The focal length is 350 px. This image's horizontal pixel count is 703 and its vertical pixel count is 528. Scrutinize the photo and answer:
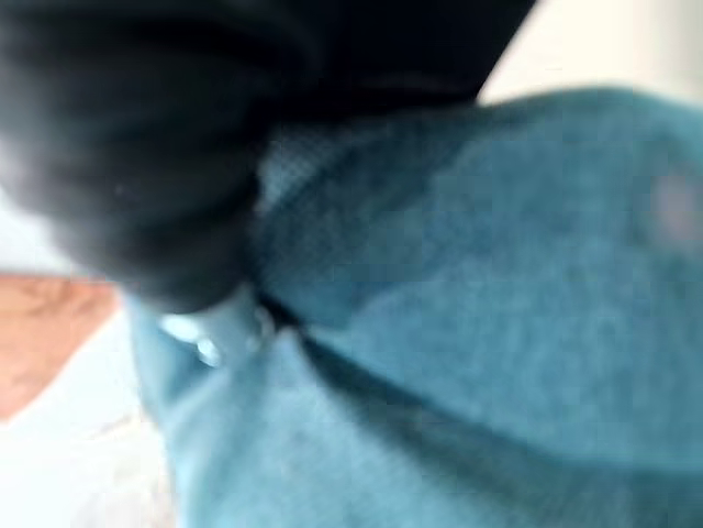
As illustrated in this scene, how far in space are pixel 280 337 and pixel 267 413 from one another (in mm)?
21

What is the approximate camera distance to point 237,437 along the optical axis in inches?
3.87

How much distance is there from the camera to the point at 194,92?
51mm

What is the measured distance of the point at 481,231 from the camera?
10.1 centimetres

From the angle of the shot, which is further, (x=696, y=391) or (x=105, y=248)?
(x=696, y=391)

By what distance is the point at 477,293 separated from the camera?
95 millimetres

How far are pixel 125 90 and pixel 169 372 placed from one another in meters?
0.091

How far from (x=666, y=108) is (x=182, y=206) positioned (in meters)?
0.139

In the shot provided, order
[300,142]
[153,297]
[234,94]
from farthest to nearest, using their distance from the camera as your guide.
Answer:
[300,142] > [153,297] > [234,94]

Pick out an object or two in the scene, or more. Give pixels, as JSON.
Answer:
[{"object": "cloth", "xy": [493, 307]}]

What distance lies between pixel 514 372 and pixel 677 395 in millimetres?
48

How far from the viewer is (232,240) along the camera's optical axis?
0.247 ft

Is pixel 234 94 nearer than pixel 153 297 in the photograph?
Yes

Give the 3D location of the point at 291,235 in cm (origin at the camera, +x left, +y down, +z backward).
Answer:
(1.3, -1.3, -10.1)

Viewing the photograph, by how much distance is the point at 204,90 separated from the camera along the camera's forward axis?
0.168ft

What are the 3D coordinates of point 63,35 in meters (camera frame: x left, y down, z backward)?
(0.032, -0.028, -0.040)

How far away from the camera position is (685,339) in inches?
3.68

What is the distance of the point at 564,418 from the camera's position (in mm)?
90
